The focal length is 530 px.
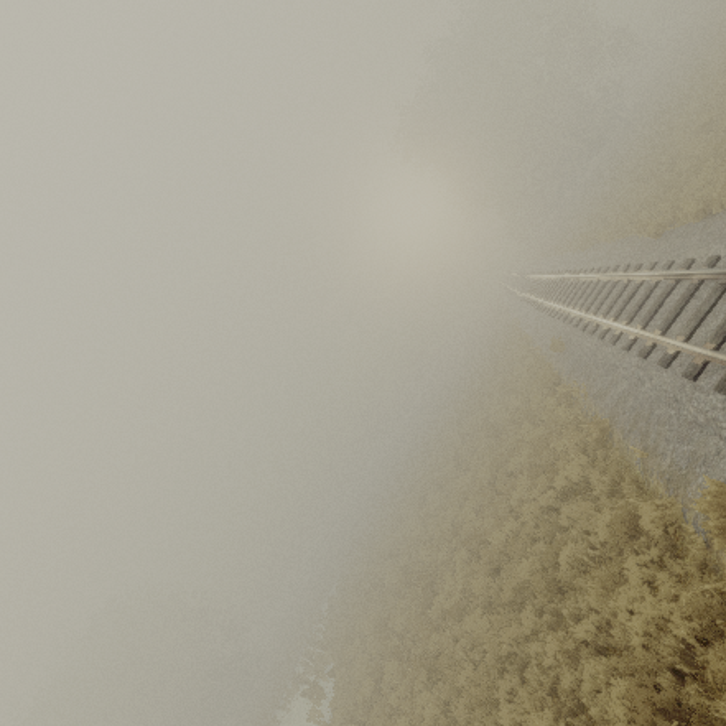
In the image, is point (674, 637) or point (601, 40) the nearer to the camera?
point (674, 637)

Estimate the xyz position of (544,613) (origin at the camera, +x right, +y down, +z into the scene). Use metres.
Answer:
(3.48, 4.72, 9.95)

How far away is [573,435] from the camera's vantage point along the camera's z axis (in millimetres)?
12569

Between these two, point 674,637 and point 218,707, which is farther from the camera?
point 218,707

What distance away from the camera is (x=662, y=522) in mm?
7476

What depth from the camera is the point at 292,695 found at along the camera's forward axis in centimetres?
3290

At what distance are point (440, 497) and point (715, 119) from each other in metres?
18.7

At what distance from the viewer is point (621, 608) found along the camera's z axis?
7.09 meters

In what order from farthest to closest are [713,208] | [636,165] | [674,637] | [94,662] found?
[94,662]
[636,165]
[713,208]
[674,637]

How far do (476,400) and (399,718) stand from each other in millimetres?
20666

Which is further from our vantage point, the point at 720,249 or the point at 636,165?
the point at 636,165

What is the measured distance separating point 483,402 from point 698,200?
635 inches

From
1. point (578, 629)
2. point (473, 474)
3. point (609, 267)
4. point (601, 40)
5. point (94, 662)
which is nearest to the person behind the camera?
point (578, 629)

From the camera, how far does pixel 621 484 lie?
9.23 meters

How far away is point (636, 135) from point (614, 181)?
8027 millimetres
